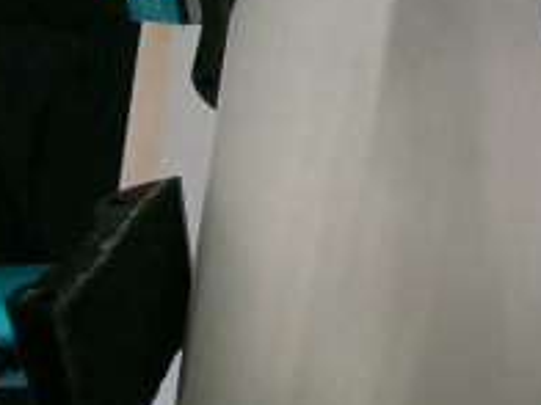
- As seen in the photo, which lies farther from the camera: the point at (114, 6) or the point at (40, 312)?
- the point at (114, 6)
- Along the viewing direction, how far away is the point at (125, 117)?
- about 15.2 inches
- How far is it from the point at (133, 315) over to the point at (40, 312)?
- about 0.7 inches
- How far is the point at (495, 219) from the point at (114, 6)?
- about 3.2 inches
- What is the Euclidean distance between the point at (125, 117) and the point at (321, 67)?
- about 12.4 inches
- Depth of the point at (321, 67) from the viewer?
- about 3.3 inches
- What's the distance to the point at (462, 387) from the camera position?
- about 2.7 inches
